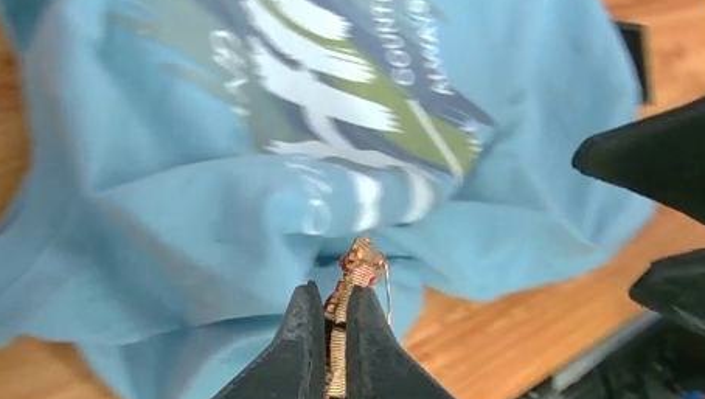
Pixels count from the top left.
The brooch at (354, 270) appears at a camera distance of 0.153 m.
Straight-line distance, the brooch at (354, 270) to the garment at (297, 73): 0.220 m.
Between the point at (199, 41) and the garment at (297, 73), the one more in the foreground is the point at (199, 41).
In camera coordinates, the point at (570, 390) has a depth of 0.504 m.
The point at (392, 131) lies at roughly 0.396 m from the camera.
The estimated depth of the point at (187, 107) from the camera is 0.275 m.
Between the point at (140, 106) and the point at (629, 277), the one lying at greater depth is the point at (629, 277).
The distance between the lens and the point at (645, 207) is 0.509 m.
